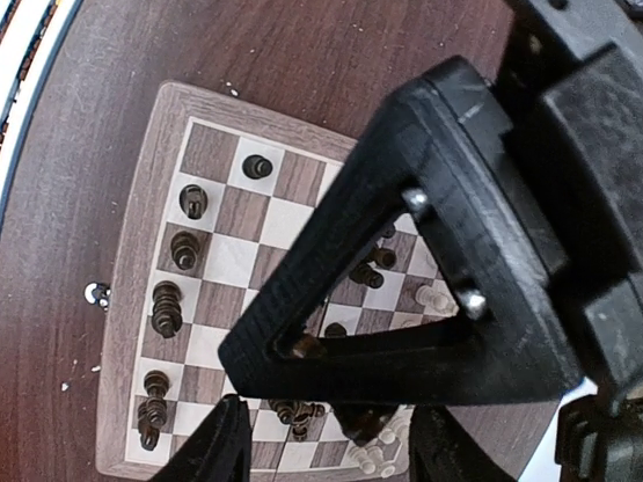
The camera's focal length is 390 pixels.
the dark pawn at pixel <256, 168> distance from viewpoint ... 21.7 centimeters
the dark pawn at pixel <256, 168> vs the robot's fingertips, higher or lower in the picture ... Higher
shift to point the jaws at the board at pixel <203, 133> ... Left by 7.4 centimeters, then up by 3.3 centimeters
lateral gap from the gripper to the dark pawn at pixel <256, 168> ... Left by 3.9 centimeters
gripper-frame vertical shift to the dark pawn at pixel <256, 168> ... Up by 1.6 centimeters
